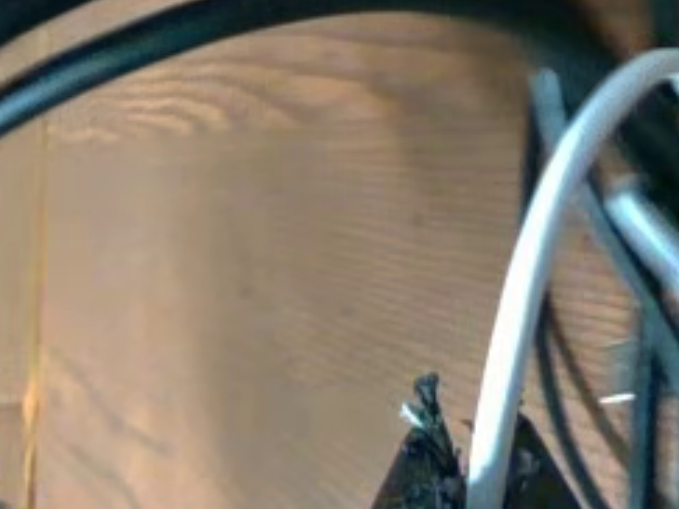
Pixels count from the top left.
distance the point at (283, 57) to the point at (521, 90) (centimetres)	16.9
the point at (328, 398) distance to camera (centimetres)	35.7
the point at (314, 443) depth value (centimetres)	37.1
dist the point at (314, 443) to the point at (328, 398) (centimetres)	2.4
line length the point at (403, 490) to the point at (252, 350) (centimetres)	34.9
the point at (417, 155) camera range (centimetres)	29.7
